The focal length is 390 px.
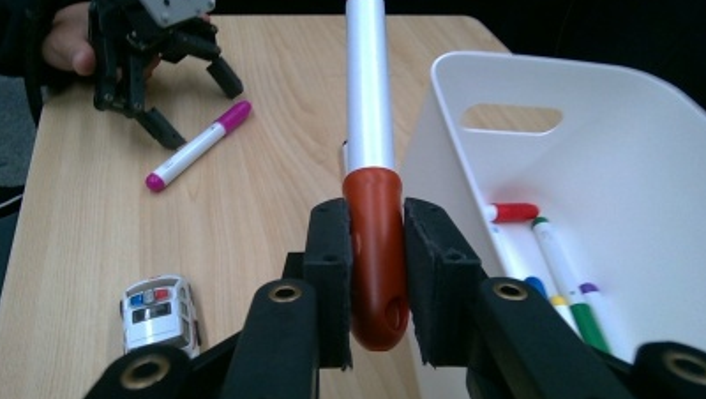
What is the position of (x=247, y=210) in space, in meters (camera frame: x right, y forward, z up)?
(-0.089, 0.322, -0.010)

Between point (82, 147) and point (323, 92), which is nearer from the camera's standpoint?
point (82, 147)

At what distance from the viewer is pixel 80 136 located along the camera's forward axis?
13.33 inches

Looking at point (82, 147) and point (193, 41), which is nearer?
point (82, 147)

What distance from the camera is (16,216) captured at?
363mm

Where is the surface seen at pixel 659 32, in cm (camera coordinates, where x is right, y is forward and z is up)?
(97.1, 124.0, 53.0)

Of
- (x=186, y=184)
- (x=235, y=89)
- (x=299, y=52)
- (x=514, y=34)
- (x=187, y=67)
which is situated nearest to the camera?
(x=186, y=184)

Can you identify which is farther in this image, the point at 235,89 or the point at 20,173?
the point at 20,173

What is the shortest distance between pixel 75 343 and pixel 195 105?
0.25 m

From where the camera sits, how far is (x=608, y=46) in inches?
52.99

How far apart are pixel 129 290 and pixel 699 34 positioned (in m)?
1.69

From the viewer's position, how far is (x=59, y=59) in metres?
0.33

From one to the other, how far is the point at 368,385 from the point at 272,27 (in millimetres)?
459

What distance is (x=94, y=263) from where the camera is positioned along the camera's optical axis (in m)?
0.27

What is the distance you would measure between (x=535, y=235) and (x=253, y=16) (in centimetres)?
45.1

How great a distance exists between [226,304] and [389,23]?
1.586 ft

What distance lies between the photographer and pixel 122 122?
1.177ft

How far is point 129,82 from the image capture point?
1.015ft

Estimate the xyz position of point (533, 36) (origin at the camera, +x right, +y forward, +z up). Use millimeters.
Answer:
(692, 1484, 625)

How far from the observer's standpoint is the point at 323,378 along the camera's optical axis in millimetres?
250

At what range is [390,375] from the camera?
0.26 m

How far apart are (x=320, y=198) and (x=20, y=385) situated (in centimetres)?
23.5

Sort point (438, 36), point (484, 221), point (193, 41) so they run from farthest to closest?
1. point (438, 36)
2. point (193, 41)
3. point (484, 221)
